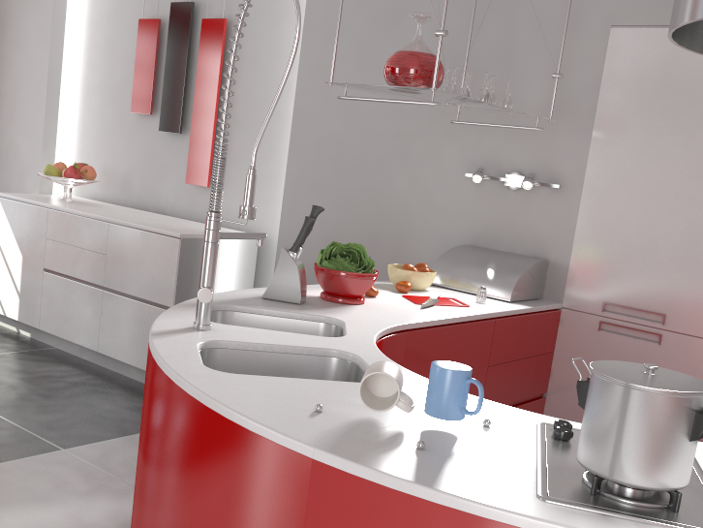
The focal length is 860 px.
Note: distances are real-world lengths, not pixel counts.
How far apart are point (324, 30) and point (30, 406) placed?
2401 millimetres

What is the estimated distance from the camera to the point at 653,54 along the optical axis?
3490mm

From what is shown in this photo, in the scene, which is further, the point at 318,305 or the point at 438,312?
the point at 438,312

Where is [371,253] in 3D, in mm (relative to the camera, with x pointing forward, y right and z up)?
(4315, 98, 52)

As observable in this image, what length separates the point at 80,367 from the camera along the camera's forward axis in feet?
16.0

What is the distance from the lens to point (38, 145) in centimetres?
603

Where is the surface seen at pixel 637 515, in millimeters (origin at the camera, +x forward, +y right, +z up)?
(1335, 440, -388)

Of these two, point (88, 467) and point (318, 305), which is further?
point (88, 467)

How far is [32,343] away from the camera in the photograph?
5264 mm

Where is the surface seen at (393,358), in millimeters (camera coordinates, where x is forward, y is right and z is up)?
(2714, 132, -300)

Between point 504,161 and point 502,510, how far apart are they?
108 inches

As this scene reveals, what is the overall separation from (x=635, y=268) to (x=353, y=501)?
96.3 inches

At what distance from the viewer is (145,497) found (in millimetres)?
1945

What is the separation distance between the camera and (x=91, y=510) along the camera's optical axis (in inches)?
121

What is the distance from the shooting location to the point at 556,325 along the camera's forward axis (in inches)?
146

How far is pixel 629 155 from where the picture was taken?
11.6 feet

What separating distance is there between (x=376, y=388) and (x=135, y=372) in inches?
131

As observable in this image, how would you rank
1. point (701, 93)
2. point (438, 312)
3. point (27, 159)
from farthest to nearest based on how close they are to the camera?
point (27, 159) → point (701, 93) → point (438, 312)

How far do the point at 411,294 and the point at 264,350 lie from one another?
1.31 metres

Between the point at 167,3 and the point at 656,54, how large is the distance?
323 centimetres

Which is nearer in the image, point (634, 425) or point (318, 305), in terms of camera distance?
point (634, 425)

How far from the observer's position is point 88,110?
6007mm

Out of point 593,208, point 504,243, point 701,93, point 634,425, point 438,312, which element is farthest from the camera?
point 504,243
